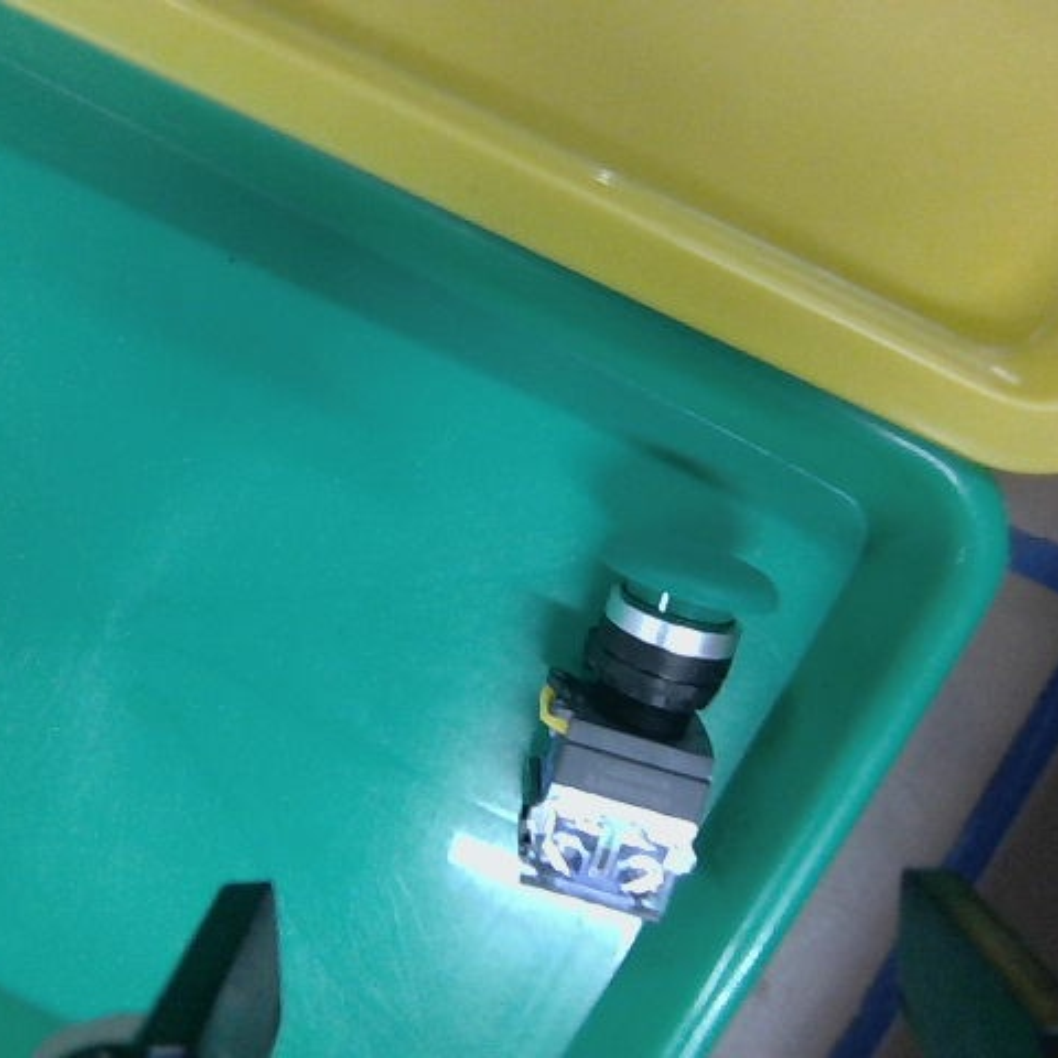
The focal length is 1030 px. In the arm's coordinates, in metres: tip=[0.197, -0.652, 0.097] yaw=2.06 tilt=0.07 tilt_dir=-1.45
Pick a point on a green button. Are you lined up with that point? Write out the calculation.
Green button: at (646, 739)
Where the gripper would land: (579, 781)
Offset right in the picture ≈ 0.015 m
Offset up in the picture ≈ 0.009 m
Picture right, in the arm's axes = (cos(yaw), sin(yaw)) = (cos(2.06), sin(2.06)) = (-0.470, 0.883)
Picture up, in the arm's axes = (-sin(yaw), cos(yaw)) = (-0.883, -0.470)
Move = offset right · picture right + offset up · picture up = 0.015 · (-0.470, 0.883) + 0.009 · (-0.883, -0.470) = (-0.015, 0.009) m
Target = tip + move = (0.197, -0.652) + (-0.015, 0.009) = (0.182, -0.643) m
Distance to move = √((-0.015)² + 0.009²) = 0.017 m
Lined up (within 0.02 m)? 0.017 < 0.02, so yes
